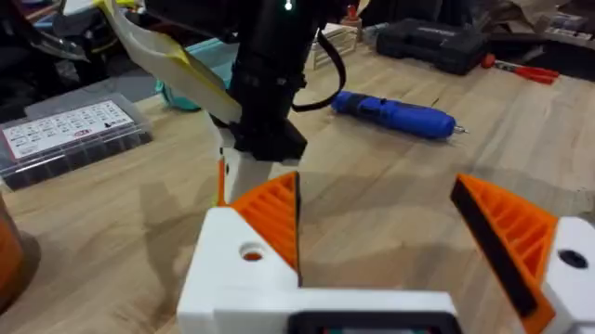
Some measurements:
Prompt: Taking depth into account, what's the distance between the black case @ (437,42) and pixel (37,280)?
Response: 33 inches

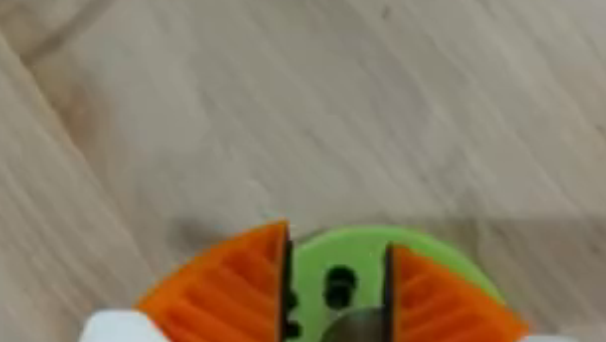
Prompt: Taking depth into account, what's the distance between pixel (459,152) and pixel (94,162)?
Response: 5 inches

